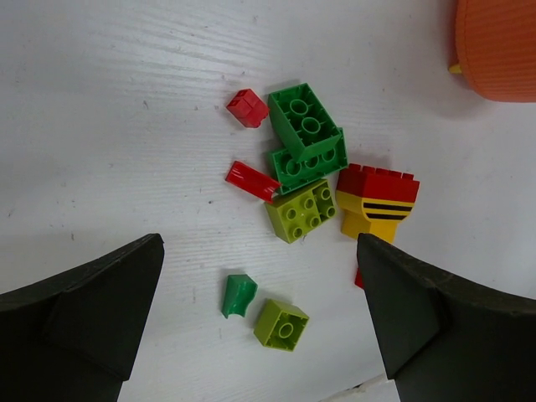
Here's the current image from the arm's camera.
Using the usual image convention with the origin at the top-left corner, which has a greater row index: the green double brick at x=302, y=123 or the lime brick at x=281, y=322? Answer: the lime brick
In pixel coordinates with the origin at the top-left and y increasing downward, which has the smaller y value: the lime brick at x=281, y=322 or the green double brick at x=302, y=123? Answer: the green double brick
